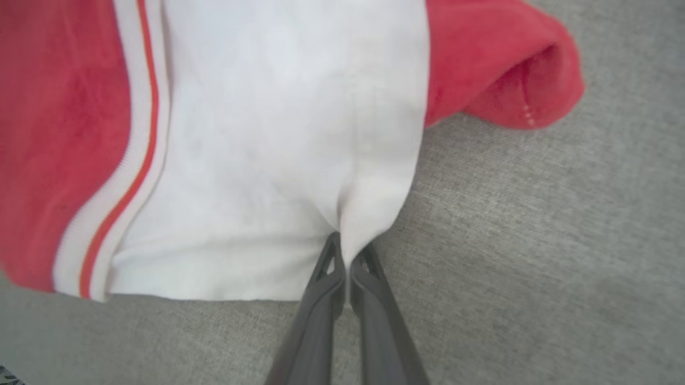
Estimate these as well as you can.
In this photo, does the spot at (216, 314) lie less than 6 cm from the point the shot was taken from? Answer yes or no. no
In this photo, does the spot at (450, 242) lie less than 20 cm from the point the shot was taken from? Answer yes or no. yes
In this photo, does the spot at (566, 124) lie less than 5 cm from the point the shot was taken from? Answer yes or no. no
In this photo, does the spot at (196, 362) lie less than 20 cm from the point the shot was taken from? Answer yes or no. yes
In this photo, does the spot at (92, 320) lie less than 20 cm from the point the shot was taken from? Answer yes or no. yes
